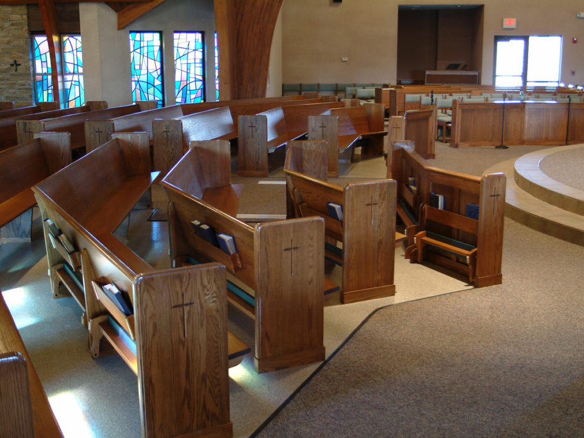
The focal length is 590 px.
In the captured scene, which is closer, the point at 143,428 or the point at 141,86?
the point at 143,428

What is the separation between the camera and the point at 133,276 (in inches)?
71.7

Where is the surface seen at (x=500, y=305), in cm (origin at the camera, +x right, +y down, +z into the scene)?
(107, 44, 304)

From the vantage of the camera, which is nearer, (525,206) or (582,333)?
(582,333)

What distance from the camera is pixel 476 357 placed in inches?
97.9

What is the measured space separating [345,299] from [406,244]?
1.31 metres

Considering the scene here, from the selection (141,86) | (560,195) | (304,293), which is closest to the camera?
(304,293)

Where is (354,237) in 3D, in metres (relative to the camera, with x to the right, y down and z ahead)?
(0.31, 0.09, 2.96)

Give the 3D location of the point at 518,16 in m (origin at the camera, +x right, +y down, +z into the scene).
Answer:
(6.42, -5.73, 16.89)

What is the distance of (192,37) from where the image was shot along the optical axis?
462 inches

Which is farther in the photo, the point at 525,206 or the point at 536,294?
the point at 525,206

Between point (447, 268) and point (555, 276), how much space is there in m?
0.61

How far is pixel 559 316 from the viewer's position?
290 cm

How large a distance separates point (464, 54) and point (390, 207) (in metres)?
17.6

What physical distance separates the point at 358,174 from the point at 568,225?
2664 millimetres

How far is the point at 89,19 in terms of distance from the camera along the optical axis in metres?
10.2

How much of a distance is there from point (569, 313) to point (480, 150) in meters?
5.83

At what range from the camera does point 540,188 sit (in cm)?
504

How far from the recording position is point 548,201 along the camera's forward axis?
16.0ft

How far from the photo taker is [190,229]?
122 inches

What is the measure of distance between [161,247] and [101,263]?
1.87 m

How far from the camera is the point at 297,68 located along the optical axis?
1713 cm

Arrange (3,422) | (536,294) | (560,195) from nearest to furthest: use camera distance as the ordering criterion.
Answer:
(3,422), (536,294), (560,195)
